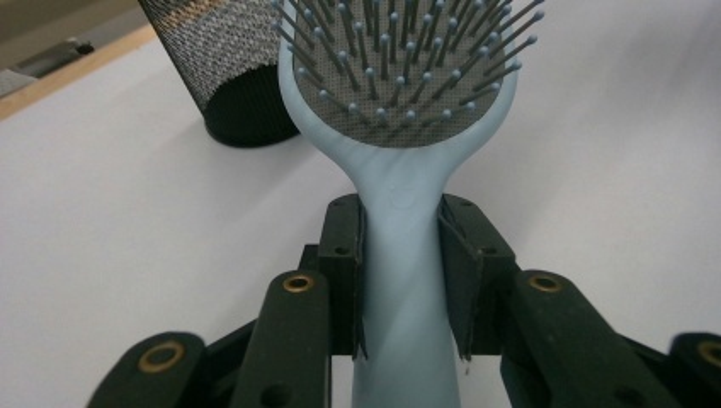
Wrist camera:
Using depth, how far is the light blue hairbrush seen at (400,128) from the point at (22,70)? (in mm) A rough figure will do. 2064
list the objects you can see A light blue hairbrush, a black mesh cup, the black gripper fingers and a white surface.
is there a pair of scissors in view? No, there are no scissors in view.
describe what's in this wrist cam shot A black two-fingered gripper is holding a light blue hairbrush by its handle over a white surface, with a black mesh cup behind it.
